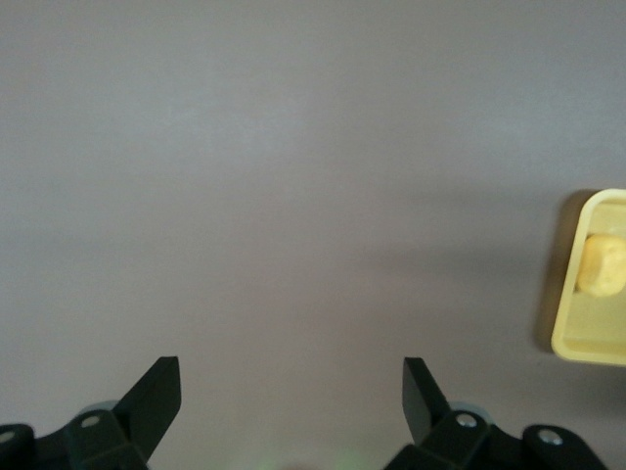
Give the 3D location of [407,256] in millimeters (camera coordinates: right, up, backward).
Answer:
(137, -25, -570)

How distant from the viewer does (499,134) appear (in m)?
0.52

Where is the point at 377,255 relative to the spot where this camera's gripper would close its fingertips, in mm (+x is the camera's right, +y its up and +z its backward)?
(102, 38, -409)

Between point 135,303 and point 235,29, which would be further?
point 135,303

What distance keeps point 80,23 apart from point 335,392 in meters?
0.68

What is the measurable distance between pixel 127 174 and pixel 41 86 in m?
0.18

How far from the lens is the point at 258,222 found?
1.901ft

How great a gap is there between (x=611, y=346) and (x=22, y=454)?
71.4 cm

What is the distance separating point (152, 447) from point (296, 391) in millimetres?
537

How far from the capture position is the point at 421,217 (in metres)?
0.56

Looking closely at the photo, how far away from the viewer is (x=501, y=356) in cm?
58.9

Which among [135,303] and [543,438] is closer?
[543,438]

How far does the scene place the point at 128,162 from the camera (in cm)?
57.9

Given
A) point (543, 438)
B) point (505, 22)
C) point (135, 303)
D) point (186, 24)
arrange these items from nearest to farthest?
point (543, 438)
point (505, 22)
point (186, 24)
point (135, 303)

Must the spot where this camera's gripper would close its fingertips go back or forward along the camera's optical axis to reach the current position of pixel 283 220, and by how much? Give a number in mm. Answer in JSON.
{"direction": "forward", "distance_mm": 411}

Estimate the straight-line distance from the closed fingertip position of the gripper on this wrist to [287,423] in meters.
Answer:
0.55

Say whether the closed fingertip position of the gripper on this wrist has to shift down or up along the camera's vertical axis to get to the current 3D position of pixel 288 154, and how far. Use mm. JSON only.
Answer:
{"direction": "up", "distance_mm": 186}

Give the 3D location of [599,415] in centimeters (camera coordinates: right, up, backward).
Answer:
(44.6, -27.7, -59.2)

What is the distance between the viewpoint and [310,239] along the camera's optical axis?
22.75 inches

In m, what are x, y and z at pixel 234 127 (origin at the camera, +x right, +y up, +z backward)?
(-0.119, 0.163, -0.553)

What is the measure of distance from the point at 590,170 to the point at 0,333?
0.98 m

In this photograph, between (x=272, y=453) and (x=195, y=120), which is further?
(x=272, y=453)

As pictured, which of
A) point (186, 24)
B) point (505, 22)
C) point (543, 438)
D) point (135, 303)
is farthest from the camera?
point (135, 303)

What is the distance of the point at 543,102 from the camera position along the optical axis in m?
0.51

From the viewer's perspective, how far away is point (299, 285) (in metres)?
0.59

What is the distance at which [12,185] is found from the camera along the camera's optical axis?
605 millimetres

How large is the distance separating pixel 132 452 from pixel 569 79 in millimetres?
621
